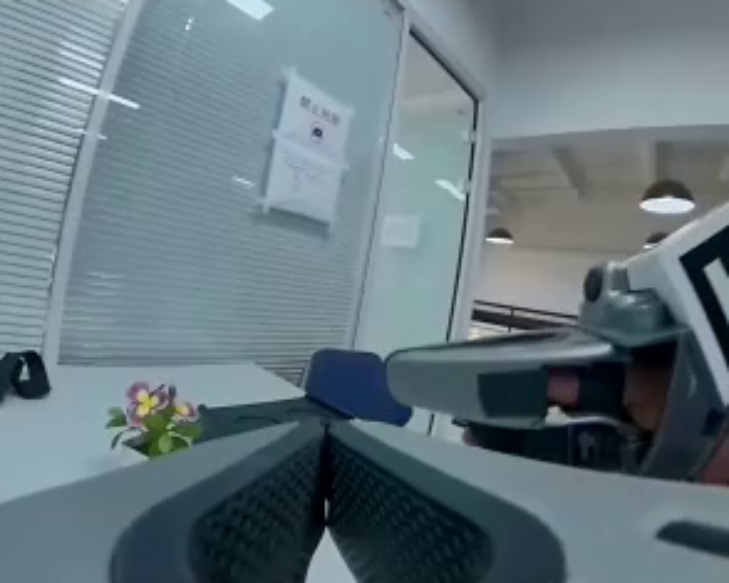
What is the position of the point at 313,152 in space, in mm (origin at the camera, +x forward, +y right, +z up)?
(1197, -166, 469)

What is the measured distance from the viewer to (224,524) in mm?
67

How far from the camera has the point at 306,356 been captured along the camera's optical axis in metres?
1.326

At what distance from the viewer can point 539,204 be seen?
16.944 feet

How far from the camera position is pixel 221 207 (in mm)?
983

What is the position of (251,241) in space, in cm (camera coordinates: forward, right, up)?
(108.1, -33.7, 14.7)

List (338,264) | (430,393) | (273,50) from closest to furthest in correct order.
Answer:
(430,393), (273,50), (338,264)

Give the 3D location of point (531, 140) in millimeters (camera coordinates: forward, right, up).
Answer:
(2188, 1081, 929)

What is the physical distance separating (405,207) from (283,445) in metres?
1.699

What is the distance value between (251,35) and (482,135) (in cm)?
168.3

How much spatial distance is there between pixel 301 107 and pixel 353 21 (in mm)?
499

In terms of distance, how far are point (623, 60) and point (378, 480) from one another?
2701 mm

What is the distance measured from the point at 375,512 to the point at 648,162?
235.34 inches

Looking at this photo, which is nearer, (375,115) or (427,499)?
(427,499)

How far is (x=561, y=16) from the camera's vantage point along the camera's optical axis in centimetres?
202.9

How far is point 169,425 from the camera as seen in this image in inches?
16.24

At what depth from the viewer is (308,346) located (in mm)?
1330

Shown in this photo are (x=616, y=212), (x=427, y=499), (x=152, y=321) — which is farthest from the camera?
(x=616, y=212)

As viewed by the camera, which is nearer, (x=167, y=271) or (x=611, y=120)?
(x=167, y=271)

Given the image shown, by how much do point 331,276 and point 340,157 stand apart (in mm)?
439

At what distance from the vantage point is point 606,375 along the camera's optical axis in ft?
0.492

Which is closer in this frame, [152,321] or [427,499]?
[427,499]

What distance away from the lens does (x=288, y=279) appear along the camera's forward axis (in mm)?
1211
